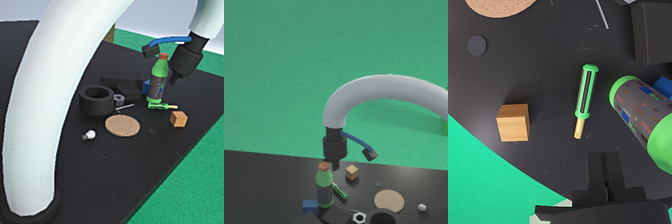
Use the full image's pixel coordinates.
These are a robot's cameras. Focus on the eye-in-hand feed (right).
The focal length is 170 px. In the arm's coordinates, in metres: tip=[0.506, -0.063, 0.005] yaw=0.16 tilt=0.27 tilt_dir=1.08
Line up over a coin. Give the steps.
Coin: pixel (477, 45)
Where the gripper would land: (583, 113)
Offset right in the picture: about -0.117 m
Offset up in the picture: about 0.086 m
Picture right, in the arm's axes = (cos(yaw), sin(yaw)) = (cos(0.16), sin(0.16)) = (0.987, 0.159)
Picture up, in the arm's axes = (-sin(yaw), cos(yaw)) = (-0.159, 0.987)
Move = offset right * picture right + offset up * picture up = -0.117 * (0.987, 0.159) + 0.086 * (-0.159, 0.987) = (-0.129, 0.066) m
New position = tip + move = (0.506, -0.063) + (-0.129, 0.066) = (0.377, 0.003) m
Distance to move = sqrt((-0.129)^2 + 0.066^2) = 0.145 m
Lined up before moving (within 0.02 m)? 0.145 >= 0.02, so no
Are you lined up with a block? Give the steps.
Block: pixel (514, 122)
Where the gripper would land: (583, 113)
Offset right in the picture: about -0.079 m
Offset up in the picture: about 0.002 m
Picture right, in the arm's axes = (cos(yaw), sin(yaw)) = (cos(0.16), sin(0.16)) = (0.987, 0.159)
Picture up, in the arm's axes = (-sin(yaw), cos(yaw)) = (-0.159, 0.987)
Move = offset right * picture right + offset up * picture up = -0.079 * (0.987, 0.159) + 0.002 * (-0.159, 0.987) = (-0.078, -0.011) m
New position = tip + move = (0.506, -0.063) + (-0.078, -0.011) = (0.428, -0.074) m
Distance to move = sqrt((-0.078)^2 + (-0.011)^2) = 0.079 m
Lined up (within 0.02 m)? 0.079 >= 0.02, so no
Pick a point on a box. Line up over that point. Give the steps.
Box: pixel (659, 32)
Where the gripper would land: (583, 113)
Offset right in the picture: about 0.081 m
Offset up in the picture: about 0.098 m
Picture right, in the arm's axes = (cos(yaw), sin(yaw)) = (cos(0.16), sin(0.16)) = (0.987, 0.159)
Picture up, in the arm's axes = (-sin(yaw), cos(yaw)) = (-0.159, 0.987)
Move = offset right * picture right + offset up * picture up = 0.081 * (0.987, 0.159) + 0.098 * (-0.159, 0.987) = (0.064, 0.110) m
New position = tip + move = (0.506, -0.063) + (0.064, 0.110) = (0.570, 0.047) m
Distance to move = sqrt(0.064^2 + 0.110^2) = 0.127 m
Lined up before moving (within 0.02 m)? 0.127 >= 0.02, so no
